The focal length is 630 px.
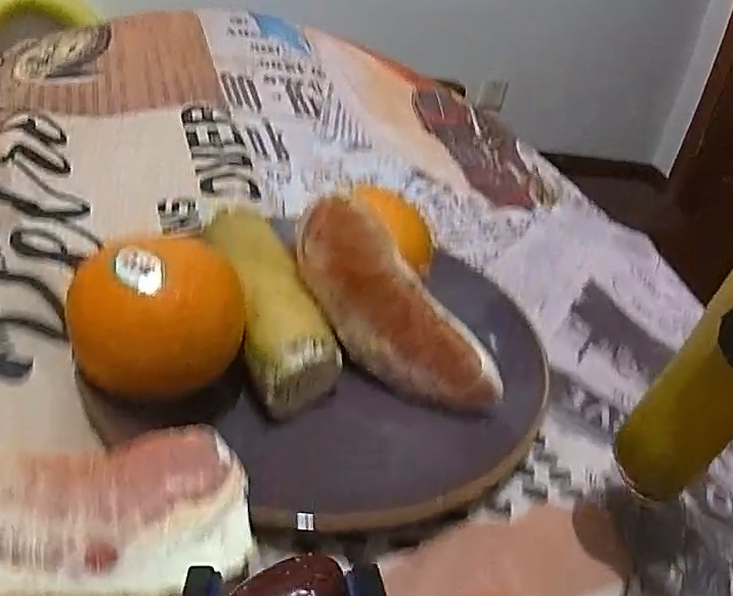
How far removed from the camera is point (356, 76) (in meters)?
0.610

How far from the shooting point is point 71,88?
451mm

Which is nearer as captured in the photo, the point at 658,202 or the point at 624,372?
the point at 624,372

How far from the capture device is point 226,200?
381 mm

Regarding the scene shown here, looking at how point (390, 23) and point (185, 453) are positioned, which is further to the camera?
point (390, 23)

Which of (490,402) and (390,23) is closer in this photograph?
(490,402)

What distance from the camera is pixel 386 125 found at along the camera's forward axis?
55.4 centimetres

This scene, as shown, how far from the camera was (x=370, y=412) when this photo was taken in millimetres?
248

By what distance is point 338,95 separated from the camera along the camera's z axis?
56.9 cm

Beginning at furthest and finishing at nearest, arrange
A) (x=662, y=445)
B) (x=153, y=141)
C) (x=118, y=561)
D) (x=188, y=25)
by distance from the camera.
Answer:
(x=188, y=25) → (x=153, y=141) → (x=662, y=445) → (x=118, y=561)

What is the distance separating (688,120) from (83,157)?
89.70 inches

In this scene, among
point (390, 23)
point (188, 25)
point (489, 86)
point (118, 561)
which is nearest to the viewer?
point (118, 561)

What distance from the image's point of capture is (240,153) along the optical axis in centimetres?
42.7

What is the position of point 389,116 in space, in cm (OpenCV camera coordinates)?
(2.4, -17.0, 57.1)

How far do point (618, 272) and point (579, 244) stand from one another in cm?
3.3

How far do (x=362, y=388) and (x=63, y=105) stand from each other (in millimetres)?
341

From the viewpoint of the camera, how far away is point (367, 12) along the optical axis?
1.497 metres

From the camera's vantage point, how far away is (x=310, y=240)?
0.246m

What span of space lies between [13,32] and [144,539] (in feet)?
4.436

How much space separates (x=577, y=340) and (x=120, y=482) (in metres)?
0.237

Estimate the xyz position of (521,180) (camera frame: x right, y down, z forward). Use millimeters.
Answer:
(130, -101, 516)

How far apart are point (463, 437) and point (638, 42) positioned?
6.914 feet

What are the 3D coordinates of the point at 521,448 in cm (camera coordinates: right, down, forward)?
(5.8, 5.3, 22.3)
